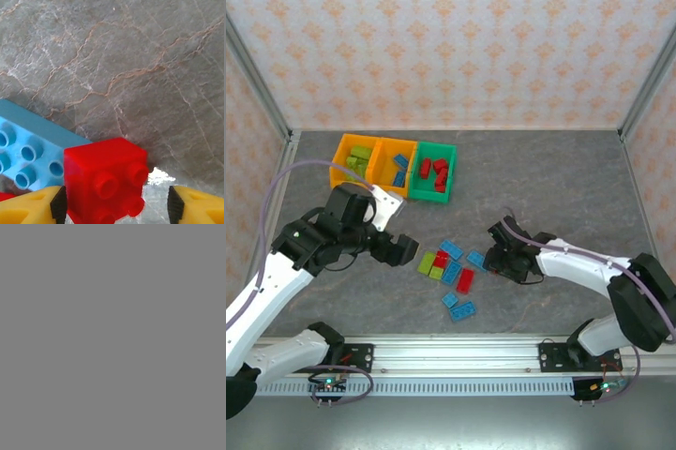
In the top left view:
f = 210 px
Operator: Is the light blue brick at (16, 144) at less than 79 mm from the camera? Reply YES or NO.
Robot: NO.
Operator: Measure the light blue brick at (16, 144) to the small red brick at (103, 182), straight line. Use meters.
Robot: 0.054 m.
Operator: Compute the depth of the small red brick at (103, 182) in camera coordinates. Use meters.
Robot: 0.079 m.
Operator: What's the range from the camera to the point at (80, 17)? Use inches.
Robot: 4.0 in.
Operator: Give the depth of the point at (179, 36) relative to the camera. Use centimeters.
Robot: 9.1 cm.
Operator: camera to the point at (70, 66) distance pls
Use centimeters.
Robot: 11.0 cm.
